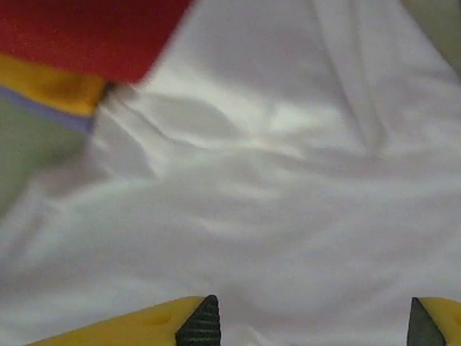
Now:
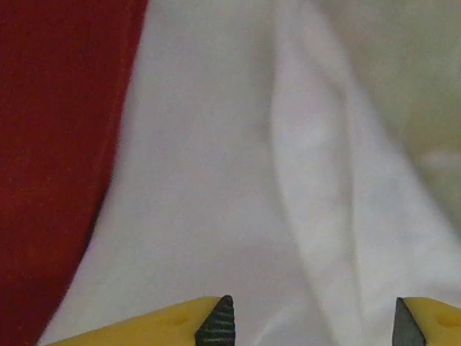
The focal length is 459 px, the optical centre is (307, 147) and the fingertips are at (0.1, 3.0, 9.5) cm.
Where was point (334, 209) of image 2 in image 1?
[347, 16]
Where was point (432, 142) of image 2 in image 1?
out of view
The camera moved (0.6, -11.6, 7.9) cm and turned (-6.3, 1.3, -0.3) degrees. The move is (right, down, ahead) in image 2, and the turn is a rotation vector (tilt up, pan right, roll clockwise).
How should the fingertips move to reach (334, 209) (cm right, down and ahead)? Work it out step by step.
Same point in image 1: (347, 16)
Lens distortion: small
With the camera's turn undone = (347, 16) rotated by (6.3, -1.3, 0.3) degrees = (339, -40)
Parallax in y = -40 - 209 = -249 px
Pixels from centre = -40 - 147 = -187 px
Depth = (focal length · move down - pixels from centre · move ahead) / parallax = (459 · (-11.6) - (-187) · 7.9) / (-249) = (-5324.4 - (-1477.3)) / (-249) = -3847.1 / (-249) = 15.5 cm
Right of the camera = (x - centre x) · depth / focal length = (334 - 307) · 15.5 / 459 = 0.9 cm
Down from the camera = (y - centre y) · depth / focal length = (209 - 147) · 15.5 / 459 = 2.1 cm
From the fingertips = (right, down, depth) - fingertips = (0.9, 2.1, 15.5) - (0.1, 3.0, 9.5) = (0.8, -0.9, 6.0) cm
Between the fingers? no
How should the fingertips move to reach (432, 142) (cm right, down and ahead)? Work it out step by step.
Same point in image 1: out of view, so can't triangulate
Depth by eye ≈ 15.9 cm
Right of the camera = (x - centre x) · depth / focal length = (432 - 307) · 15.9 / 459 = 4.3 cm
Down from the camera = (y - centre y) · depth / focal length = (142 - 147) · 15.9 / 459 = -0.2 cm
From the fingertips = (right, down, depth) - fingertips = (4.3, -0.2, 15.9) - (0.1, 3.0, 9.5) = (4.2, -3.2, 6.4) cm
Between the fingers? no
